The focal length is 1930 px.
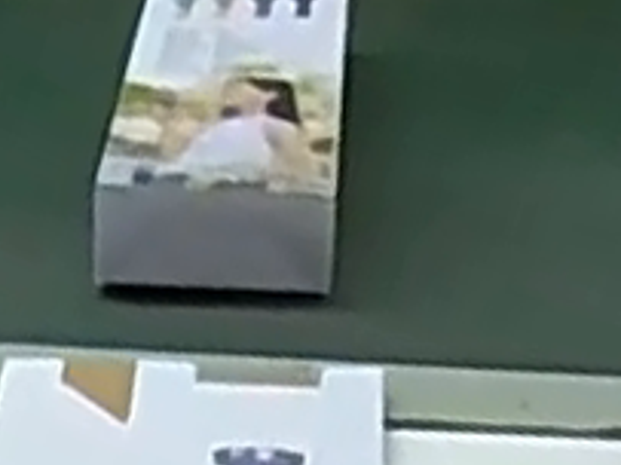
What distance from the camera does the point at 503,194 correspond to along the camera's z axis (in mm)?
838

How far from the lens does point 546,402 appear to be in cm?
72.1

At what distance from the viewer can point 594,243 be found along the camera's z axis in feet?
2.724

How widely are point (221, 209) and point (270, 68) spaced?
0.302 ft

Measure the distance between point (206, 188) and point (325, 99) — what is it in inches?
3.18

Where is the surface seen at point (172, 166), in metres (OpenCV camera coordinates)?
(-0.055, -0.026, 0.773)

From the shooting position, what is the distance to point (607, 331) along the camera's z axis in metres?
0.803

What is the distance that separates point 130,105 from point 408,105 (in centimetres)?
12.6

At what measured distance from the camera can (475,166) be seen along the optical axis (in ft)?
2.770

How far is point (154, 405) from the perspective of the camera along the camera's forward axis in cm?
69.8

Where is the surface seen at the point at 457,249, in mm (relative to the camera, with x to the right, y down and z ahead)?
(62, 7, 818)

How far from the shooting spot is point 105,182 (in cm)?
77.0

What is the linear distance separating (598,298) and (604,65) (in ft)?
0.435

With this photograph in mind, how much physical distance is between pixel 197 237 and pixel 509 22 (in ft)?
0.693

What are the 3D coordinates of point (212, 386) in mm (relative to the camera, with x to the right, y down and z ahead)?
(-36, 57, 707)

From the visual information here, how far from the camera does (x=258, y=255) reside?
0.774 m

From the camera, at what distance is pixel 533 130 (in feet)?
2.823
